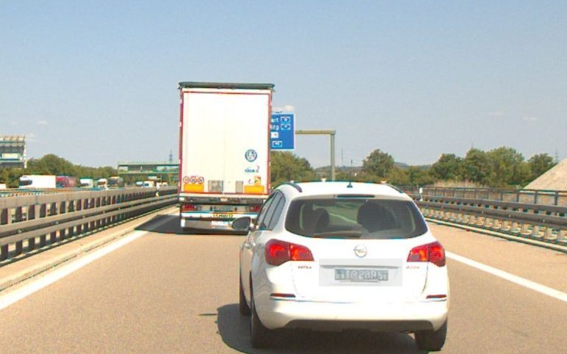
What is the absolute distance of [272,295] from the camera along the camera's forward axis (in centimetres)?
965

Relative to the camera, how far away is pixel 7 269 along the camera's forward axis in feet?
60.3

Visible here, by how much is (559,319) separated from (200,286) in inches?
220

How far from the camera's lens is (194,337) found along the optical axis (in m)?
11.6

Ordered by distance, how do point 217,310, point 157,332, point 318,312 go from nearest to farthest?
point 318,312 → point 157,332 → point 217,310

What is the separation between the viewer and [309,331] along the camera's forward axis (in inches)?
367

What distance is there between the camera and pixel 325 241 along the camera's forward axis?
9457 mm

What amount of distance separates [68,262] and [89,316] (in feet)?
26.6

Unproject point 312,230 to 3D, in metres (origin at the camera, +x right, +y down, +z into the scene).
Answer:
(0.23, 0.41, 9.46)

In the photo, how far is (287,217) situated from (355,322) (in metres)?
0.97

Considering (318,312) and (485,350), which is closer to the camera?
(318,312)

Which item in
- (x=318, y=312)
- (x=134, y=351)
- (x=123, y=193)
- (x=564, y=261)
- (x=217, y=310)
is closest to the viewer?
(x=318, y=312)

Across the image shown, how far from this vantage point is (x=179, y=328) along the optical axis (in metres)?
12.0

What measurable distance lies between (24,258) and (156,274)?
309 centimetres

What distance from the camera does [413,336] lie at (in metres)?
9.42

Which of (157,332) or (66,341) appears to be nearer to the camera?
(66,341)

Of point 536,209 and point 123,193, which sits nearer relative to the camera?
point 536,209

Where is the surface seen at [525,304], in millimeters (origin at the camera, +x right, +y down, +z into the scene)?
(3039, 1530, 15102)

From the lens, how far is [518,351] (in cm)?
1012

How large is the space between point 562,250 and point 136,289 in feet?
45.3

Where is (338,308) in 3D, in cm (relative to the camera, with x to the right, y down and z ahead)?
(43, 99, 941)

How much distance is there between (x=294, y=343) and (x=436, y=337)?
1.12 m

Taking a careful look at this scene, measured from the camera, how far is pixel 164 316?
43.5ft
